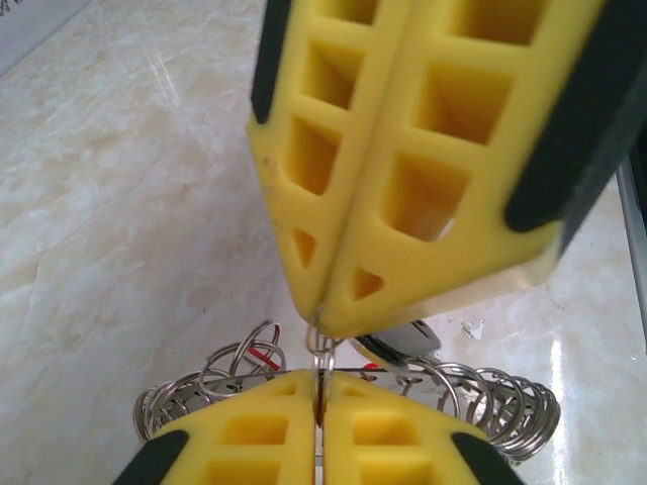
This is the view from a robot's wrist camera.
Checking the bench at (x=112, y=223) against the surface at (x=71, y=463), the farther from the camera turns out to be the bench at (x=112, y=223).
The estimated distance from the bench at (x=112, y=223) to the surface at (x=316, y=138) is 33.4 centimetres.
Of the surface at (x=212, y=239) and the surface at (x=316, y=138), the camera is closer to the surface at (x=316, y=138).
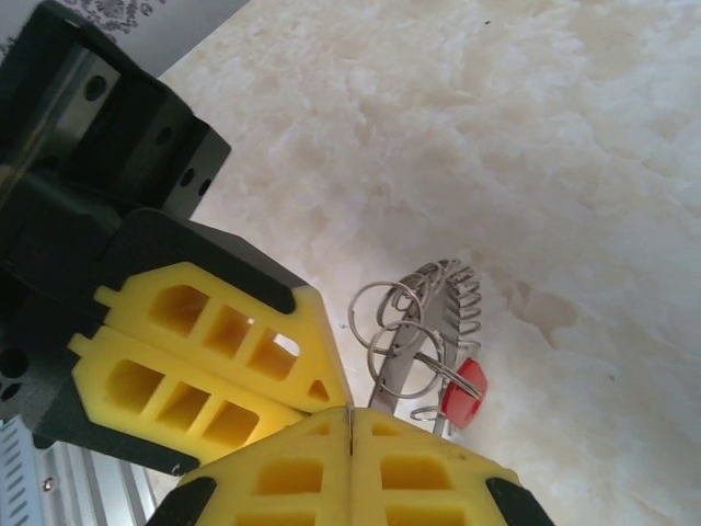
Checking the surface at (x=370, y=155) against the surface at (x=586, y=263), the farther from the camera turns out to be the surface at (x=370, y=155).
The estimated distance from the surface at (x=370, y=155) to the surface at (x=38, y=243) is 29.7 centimetres.
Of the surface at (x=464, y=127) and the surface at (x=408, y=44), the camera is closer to the surface at (x=464, y=127).
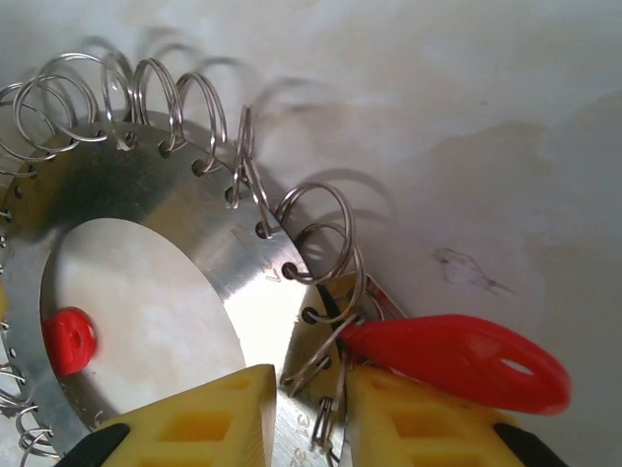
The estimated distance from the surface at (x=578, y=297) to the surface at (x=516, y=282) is 1.1 centimetres.
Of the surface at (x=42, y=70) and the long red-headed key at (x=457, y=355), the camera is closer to the long red-headed key at (x=457, y=355).
